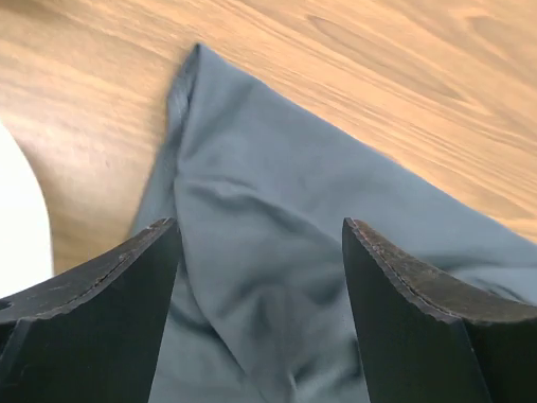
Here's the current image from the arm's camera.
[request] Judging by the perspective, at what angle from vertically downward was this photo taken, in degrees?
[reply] 22 deg.
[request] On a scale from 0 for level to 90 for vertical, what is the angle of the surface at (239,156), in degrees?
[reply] 5 deg.
